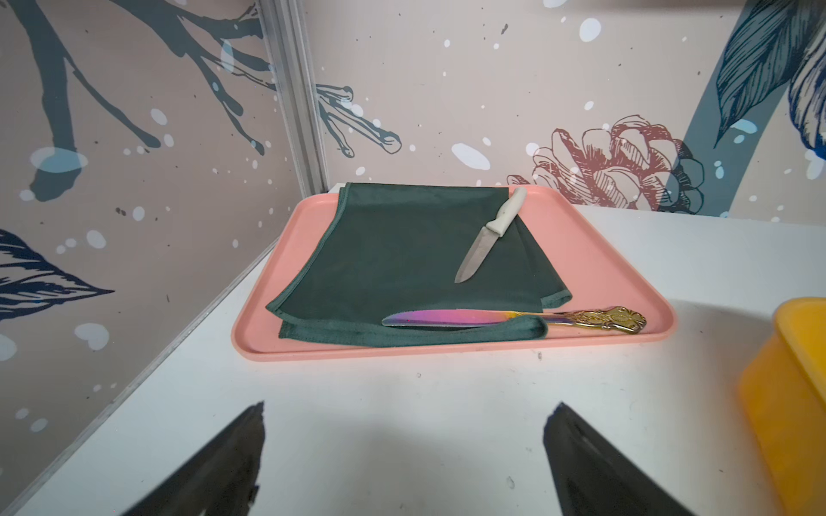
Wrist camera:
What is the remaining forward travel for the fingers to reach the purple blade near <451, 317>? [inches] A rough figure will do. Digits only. 6
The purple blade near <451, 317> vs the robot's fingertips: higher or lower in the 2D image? higher
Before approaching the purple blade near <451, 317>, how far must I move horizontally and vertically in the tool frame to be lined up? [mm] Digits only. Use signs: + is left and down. (-39, 77)
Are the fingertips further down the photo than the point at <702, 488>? no
